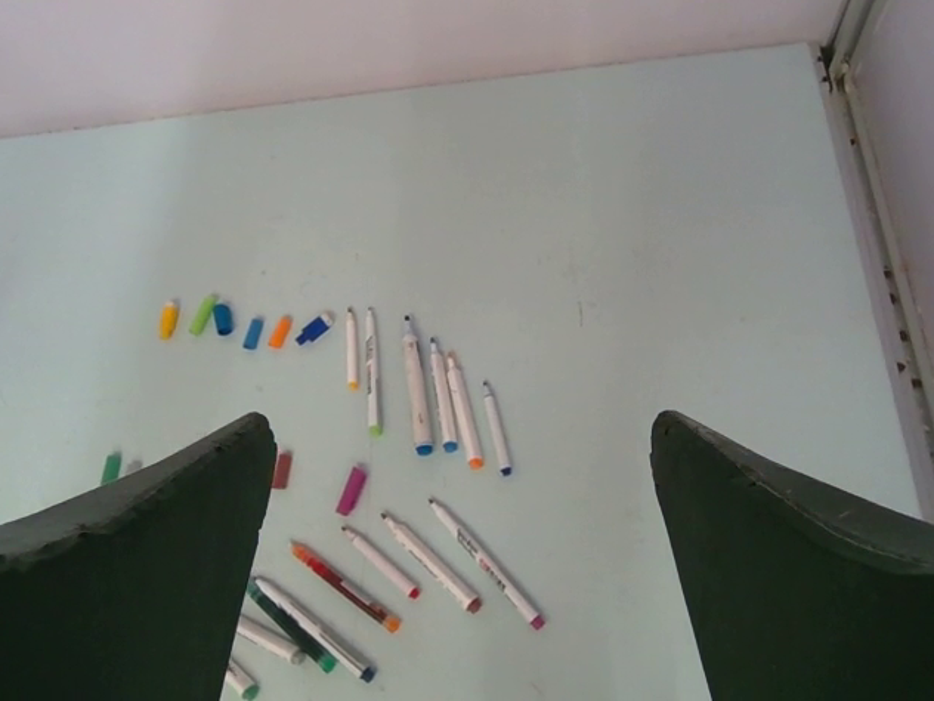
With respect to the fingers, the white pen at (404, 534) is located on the left.
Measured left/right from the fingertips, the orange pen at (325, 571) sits 11.3 cm to the left.
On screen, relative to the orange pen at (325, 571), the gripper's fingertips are higher.
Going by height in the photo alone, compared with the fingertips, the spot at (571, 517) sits lower.
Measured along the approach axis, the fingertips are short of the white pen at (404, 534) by 13.2 cm.
